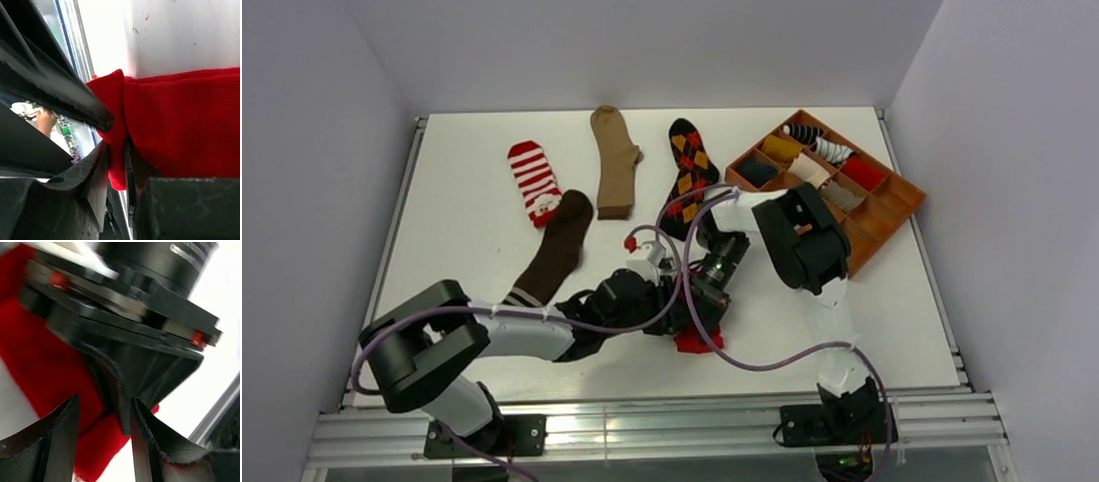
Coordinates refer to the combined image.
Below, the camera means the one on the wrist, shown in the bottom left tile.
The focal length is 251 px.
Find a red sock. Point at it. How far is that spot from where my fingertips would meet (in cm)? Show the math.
Where the fingertips would meet: at (104, 402), depth ≈ 14.9 cm
Red sock: at (38, 364), depth ≈ 16.8 cm
Forward = object depth − fingertip depth = 16.8 − 14.9 = 1.9 cm
Right of the fingertips ≈ -4.5 cm
Down from the fingertips ≈ -2.3 cm
Total distance = √(forward² + right² + down²) = √(1.9² + (-4.5)² + (-2.3)²) = 5.4 cm
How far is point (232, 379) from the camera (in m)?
0.36
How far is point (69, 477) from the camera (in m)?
0.12
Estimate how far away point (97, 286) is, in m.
0.09
